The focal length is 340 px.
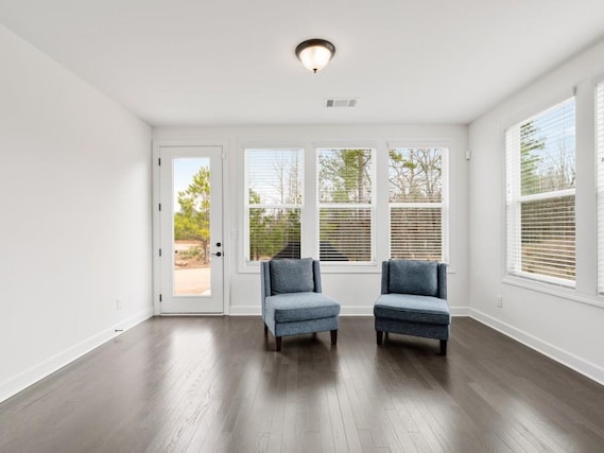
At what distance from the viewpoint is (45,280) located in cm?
277

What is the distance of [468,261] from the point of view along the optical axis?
4636mm

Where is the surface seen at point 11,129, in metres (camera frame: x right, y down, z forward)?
(-2.13, -0.71, 2.44)

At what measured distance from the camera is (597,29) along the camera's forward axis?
2.48 metres

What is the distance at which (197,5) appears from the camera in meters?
2.16

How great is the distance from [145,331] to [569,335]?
14.0 feet

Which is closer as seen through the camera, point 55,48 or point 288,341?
point 55,48

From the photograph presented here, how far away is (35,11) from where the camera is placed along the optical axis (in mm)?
2197

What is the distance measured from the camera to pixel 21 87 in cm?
253

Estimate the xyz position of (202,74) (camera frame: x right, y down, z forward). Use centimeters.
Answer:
(-93, -141, 311)

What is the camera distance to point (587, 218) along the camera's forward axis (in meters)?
2.78

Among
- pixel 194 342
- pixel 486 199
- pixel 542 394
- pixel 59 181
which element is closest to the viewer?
pixel 542 394

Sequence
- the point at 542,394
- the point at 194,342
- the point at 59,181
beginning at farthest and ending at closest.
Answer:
1. the point at 194,342
2. the point at 59,181
3. the point at 542,394

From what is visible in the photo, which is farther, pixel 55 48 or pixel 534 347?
pixel 534 347

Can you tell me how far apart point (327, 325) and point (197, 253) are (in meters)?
2.16

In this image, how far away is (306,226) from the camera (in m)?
4.65

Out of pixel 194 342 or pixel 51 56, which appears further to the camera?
pixel 194 342

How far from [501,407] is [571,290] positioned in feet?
4.58

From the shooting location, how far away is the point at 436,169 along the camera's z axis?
4.72 m

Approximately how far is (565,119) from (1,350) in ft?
16.1

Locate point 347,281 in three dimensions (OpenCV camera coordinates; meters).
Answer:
(0.63, 0.76, 4.64)

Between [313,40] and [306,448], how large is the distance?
8.90 ft

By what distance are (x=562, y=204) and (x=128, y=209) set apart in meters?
4.60
